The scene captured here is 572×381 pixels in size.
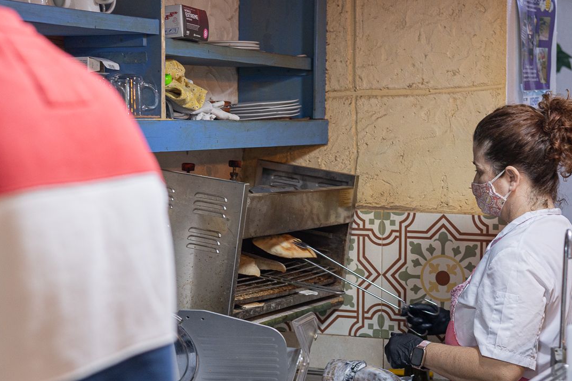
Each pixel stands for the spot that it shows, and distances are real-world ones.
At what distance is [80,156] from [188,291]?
233 cm

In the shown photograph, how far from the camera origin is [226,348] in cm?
288

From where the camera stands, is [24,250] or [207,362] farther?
[207,362]

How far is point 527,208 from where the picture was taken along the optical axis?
9.75 ft

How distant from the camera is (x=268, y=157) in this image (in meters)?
4.21

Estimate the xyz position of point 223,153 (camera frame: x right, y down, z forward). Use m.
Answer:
(-0.26, -0.15, 4.05)

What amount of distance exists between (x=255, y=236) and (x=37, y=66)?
7.97ft

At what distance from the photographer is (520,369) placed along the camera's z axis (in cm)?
282

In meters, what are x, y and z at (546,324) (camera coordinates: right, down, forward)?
(0.75, 0.39, 2.86)

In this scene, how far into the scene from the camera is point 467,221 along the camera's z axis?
3.80 m

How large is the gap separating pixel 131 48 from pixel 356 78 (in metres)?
1.20

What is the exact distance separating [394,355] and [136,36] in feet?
4.28

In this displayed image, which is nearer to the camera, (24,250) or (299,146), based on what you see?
(24,250)

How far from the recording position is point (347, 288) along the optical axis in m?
4.04

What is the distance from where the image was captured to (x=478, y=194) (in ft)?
10.0

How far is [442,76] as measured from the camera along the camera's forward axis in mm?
3879

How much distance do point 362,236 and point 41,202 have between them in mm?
3141

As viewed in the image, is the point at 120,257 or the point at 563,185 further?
the point at 563,185

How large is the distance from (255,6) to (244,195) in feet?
3.94

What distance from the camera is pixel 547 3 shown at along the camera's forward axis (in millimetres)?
4122

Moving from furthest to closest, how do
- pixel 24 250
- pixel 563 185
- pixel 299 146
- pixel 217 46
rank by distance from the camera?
pixel 563 185 > pixel 299 146 > pixel 217 46 > pixel 24 250

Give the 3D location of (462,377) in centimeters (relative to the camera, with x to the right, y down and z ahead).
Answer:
(52, 55, 294)

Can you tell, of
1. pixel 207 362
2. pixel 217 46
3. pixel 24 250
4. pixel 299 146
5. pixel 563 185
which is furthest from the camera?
pixel 563 185
